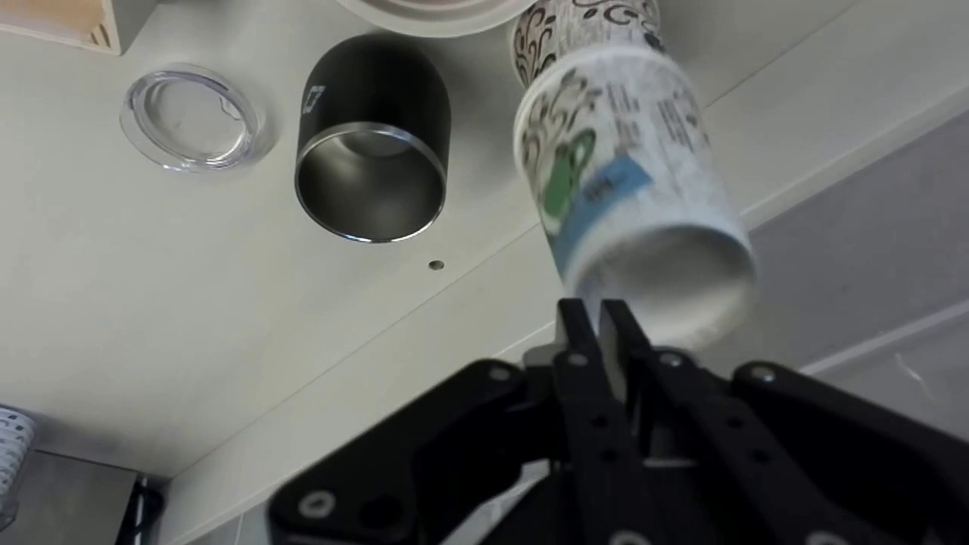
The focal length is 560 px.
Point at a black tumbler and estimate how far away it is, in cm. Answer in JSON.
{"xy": [375, 118], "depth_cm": 28.1}
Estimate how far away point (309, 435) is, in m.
0.622
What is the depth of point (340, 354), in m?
0.622
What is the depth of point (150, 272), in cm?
49.1
